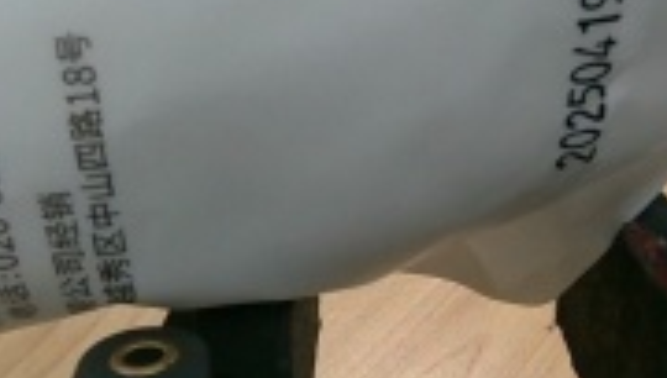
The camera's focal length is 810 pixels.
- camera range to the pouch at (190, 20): 6.1 centimeters
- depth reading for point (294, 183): 6.8 centimeters
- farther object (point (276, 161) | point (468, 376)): point (468, 376)
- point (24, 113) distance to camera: 6.2 centimeters
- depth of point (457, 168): 6.9 centimeters
